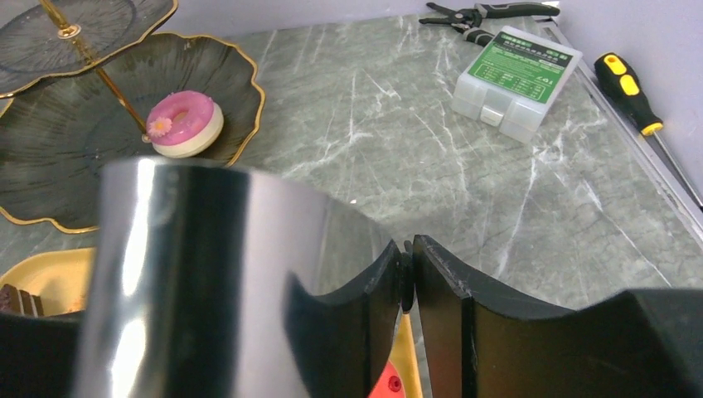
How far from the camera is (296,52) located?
0.431m

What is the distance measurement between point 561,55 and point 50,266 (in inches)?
19.30

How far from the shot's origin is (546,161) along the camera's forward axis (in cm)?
33.3

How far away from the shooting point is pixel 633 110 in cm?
37.0

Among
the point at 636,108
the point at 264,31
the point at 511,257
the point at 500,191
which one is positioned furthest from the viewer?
the point at 264,31

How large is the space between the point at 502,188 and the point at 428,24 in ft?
0.828

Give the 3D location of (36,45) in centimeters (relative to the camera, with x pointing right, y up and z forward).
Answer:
(-23.1, 10.9, 25.6)

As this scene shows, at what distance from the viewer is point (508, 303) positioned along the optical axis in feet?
0.219

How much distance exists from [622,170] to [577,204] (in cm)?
6.3

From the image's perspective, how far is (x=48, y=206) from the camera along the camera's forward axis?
0.293 m

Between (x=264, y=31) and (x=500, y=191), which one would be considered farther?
(x=264, y=31)

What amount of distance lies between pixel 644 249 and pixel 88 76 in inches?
21.87

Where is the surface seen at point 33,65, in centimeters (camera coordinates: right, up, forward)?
(-21.9, 8.9, 24.1)

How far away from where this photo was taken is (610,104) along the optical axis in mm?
382

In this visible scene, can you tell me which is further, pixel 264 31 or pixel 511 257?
pixel 264 31

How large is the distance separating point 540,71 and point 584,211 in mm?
136

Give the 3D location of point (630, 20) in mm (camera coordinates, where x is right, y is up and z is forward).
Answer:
(292, 190, 381)

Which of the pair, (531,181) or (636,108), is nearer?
(531,181)

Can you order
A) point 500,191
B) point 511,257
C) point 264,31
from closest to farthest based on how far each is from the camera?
point 511,257, point 500,191, point 264,31

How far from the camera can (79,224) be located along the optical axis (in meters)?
0.280

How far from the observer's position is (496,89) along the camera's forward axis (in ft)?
1.069

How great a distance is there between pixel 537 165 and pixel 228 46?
330mm

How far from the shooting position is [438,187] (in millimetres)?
321
